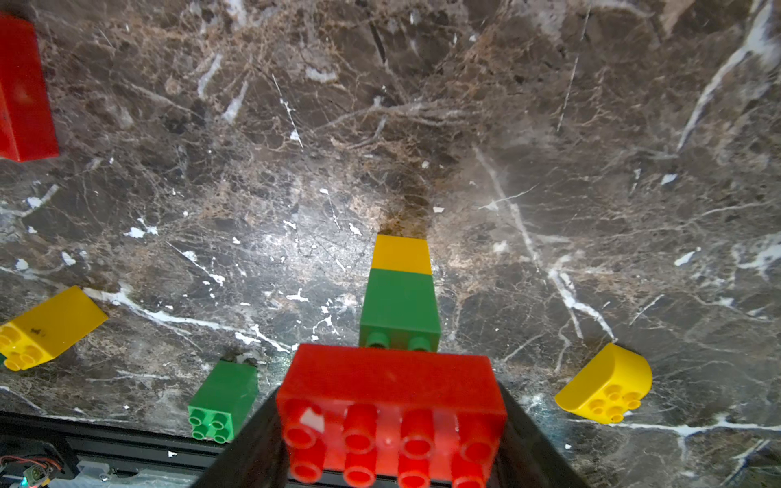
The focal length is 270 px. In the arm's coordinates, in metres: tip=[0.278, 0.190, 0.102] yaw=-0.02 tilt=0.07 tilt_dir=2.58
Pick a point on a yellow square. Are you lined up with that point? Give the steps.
Yellow square: pixel (400, 253)
Where the gripper would land: (391, 398)
Error right in the picture ≈ 0.001 m
Error up in the picture ≈ 0.017 m
Picture right, in the arm's axes = (cos(yaw), sin(yaw)) = (cos(-0.02), sin(-0.02)) = (1.000, -0.020)
Picture up, in the arm's axes = (-sin(yaw), cos(yaw)) = (0.020, 1.000)
Move = error right × picture right + error up × picture up = 0.001 × (1.000, -0.020) + 0.017 × (0.020, 1.000) = (0.001, 0.017) m
Goal = tip + move = (0.278, 0.190) + (0.001, 0.017) = (0.279, 0.207) m
Length of the move = √(0.001² + 0.017²) = 0.017 m
Lined up (within 0.02 m)? 0.017 < 0.02, so yes
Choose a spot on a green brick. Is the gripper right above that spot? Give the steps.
Green brick: pixel (400, 316)
Where the gripper would land: (391, 398)
Error right in the picture ≈ 0.002 m
Error up in the picture ≈ 0.015 m
Picture right, in the arm's axes = (cos(yaw), sin(yaw)) = (cos(-0.02), sin(-0.02)) = (1.000, -0.020)
Picture up, in the arm's axes = (-sin(yaw), cos(yaw)) = (0.020, 1.000)
Move = error right × picture right + error up × picture up = 0.002 × (1.000, -0.020) + 0.015 × (0.020, 1.000) = (0.002, 0.015) m
Goal = tip + move = (0.278, 0.190) + (0.002, 0.015) = (0.280, 0.205) m
Length of the move = √(0.002² + 0.015²) = 0.015 m
Lined up (within 0.02 m)? 0.015 < 0.02, so yes
